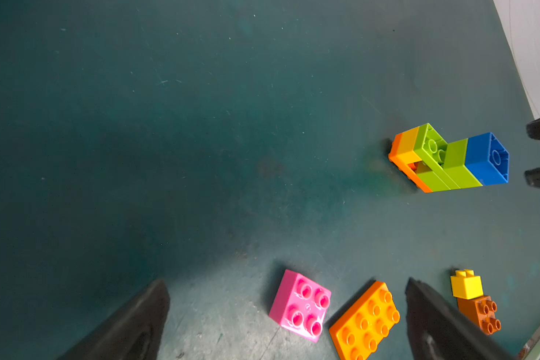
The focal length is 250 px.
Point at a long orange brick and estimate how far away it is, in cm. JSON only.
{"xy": [365, 325], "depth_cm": 19.0}
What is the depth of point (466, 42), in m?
0.411
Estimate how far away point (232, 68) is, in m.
0.196
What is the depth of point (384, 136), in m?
0.262
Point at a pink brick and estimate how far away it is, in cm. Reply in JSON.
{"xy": [301, 305], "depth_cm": 16.2}
